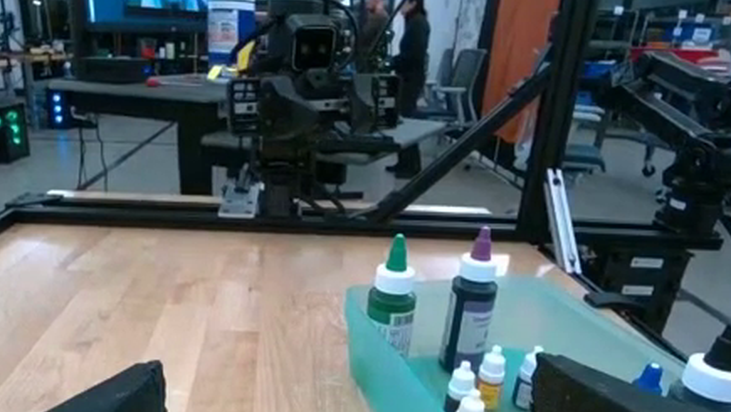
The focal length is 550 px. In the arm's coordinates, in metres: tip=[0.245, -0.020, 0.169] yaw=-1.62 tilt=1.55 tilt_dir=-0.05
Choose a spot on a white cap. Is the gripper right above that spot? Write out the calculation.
White cap: pixel (720, 385)
Spot straight below the gripper: below the picture
Offset right in the picture ≈ 0.221 m
Offset up in the picture ≈ 0.153 m
Picture right, in the arm's axes = (cos(yaw), sin(yaw)) = (cos(-1.62), sin(-1.62)) = (-0.049, -0.999)
Picture up, in the arm's axes = (-sin(yaw), cos(yaw)) = (0.999, -0.049)
Move = offset right × picture right + offset up × picture up = 0.221 × (-0.049, -0.999) + 0.153 × (0.999, -0.049) = (0.142, -0.228) m
Target = tip + move = (0.245, -0.020) + (0.142, -0.228) = (0.387, -0.248) m
Length of the move = √(0.142² + (-0.228)²) = 0.269 m
Lined up (within 0.02 m)? 0.269 ≥ 0.02, so no
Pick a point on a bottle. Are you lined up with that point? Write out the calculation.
Bottle: pixel (474, 293)
Spot straight below the gripper: below the picture
Offset right in the picture ≈ 0.128 m
Offset up in the picture ≈ 0.282 m
Picture right, in the arm's axes = (cos(yaw), sin(yaw)) = (cos(-1.62), sin(-1.62)) = (-0.049, -0.999)
Picture up, in the arm's axes = (-sin(yaw), cos(yaw)) = (0.999, -0.049)
Move = offset right × picture right + offset up × picture up = 0.128 × (-0.049, -0.999) + 0.282 × (0.999, -0.049) = (0.275, -0.142) m
Target = tip + move = (0.245, -0.020) + (0.275, -0.142) = (0.520, -0.162) m
Length of the move = √(0.275² + (-0.142)²) = 0.309 m
Lined up (within 0.02 m)? 0.309 ≥ 0.02, so no
